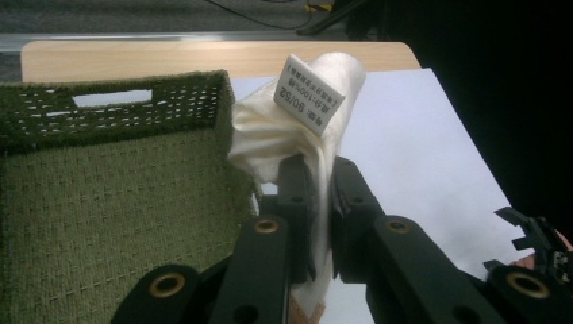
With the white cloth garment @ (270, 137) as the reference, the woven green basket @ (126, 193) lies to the left in the picture.
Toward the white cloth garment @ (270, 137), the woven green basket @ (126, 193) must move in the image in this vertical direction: up.
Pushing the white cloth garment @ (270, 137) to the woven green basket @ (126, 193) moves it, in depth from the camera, farther
